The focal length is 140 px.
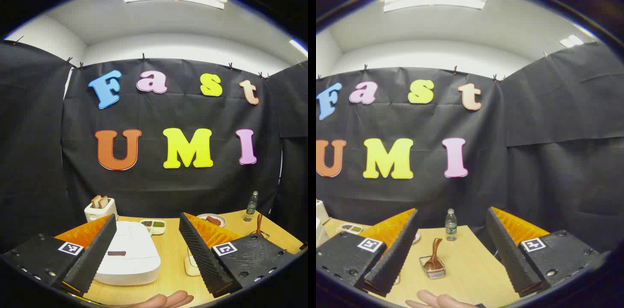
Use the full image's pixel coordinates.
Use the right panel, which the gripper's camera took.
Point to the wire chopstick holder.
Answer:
(432, 271)

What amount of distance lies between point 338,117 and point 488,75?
1550 millimetres

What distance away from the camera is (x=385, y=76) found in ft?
2.804

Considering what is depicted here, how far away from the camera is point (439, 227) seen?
90.7 cm

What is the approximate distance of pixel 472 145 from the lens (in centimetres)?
105.3

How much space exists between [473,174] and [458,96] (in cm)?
75.2

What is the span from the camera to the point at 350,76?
2.227ft

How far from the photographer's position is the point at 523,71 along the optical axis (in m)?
0.980

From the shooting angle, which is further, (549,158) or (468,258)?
(549,158)

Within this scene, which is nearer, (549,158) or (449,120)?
(549,158)

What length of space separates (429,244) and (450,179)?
0.552m

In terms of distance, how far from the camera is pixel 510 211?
1.016 meters

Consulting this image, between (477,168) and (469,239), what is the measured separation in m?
0.602

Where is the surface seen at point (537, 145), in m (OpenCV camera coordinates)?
(0.465, -0.071, 0.865)

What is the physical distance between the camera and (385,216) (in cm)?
73.9

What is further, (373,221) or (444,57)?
(444,57)

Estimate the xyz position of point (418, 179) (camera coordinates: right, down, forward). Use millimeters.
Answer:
(-355, 199, 899)

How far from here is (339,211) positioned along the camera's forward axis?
1.829ft
